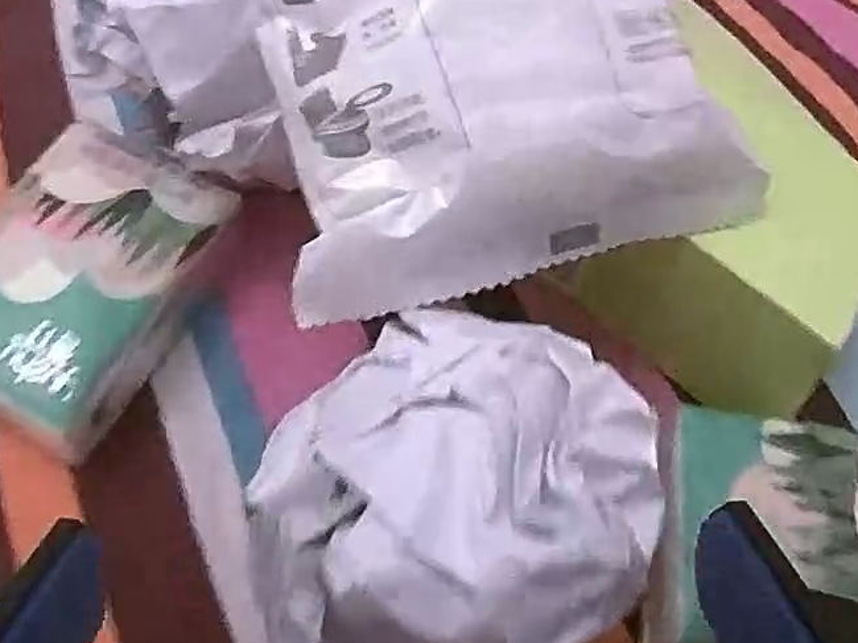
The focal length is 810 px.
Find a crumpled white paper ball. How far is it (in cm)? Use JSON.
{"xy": [462, 526], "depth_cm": 10.6}
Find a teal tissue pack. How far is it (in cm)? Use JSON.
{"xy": [70, 305], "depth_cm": 16.0}
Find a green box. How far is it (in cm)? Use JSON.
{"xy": [753, 263], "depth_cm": 14.8}
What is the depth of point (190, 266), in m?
0.173
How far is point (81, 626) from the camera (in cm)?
9.6
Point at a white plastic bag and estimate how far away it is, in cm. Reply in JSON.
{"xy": [479, 53], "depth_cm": 13.1}
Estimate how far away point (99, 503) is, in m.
0.162
